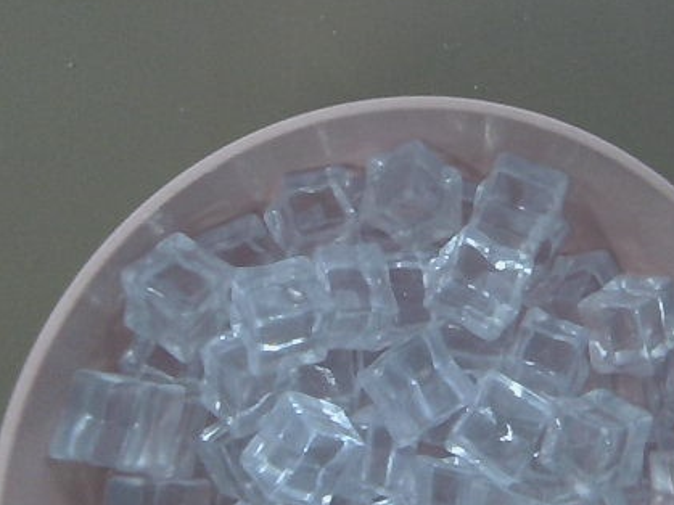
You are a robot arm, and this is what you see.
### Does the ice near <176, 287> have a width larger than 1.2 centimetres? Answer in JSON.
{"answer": true}

